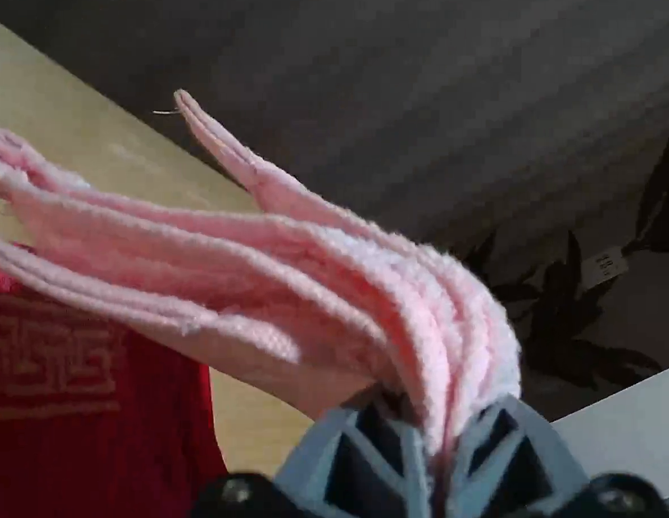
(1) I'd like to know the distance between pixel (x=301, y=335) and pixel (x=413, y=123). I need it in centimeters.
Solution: ~112.7 centimeters
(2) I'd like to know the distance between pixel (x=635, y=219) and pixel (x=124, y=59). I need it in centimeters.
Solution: ~126.4 centimeters
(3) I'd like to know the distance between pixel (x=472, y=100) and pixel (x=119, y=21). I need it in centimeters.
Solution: ~70.6 centimeters
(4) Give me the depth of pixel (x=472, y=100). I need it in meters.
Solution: ~1.170 meters
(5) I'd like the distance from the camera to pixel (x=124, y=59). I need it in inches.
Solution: ~39.2 inches
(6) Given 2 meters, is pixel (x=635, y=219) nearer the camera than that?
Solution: Yes
